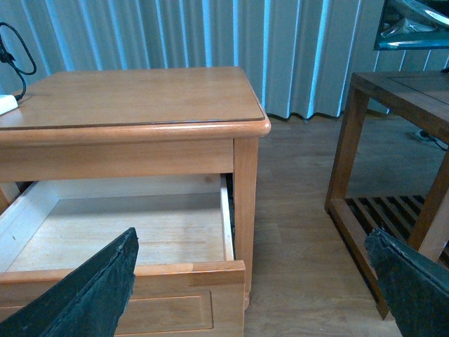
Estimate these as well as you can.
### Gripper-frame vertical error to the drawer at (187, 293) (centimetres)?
20.1 centimetres down

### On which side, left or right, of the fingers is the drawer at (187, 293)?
left

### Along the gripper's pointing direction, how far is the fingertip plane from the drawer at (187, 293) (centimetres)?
around 12.4 centimetres

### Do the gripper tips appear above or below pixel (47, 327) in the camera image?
above

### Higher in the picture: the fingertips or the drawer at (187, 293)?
the fingertips

